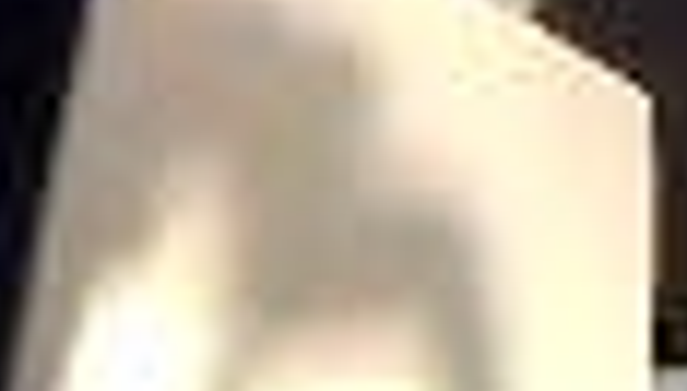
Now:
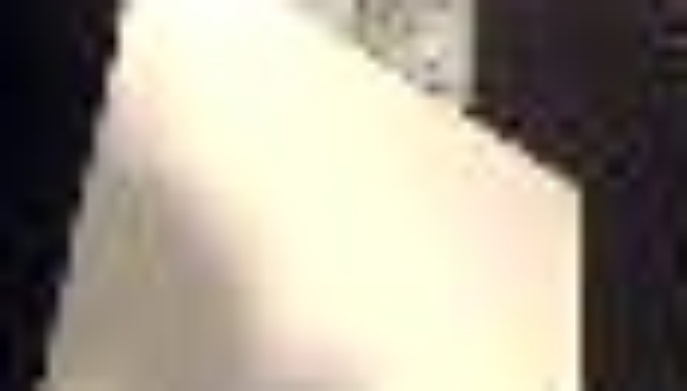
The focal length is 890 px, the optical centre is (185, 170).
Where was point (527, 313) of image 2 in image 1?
[594, 227]
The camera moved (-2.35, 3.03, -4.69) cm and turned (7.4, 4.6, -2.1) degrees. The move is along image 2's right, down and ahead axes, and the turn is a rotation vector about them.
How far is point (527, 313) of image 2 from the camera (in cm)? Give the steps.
Match in image 1: (594, 227)
Lens distortion: too large to triangulate
Estimated depth ≈ 72.1 cm
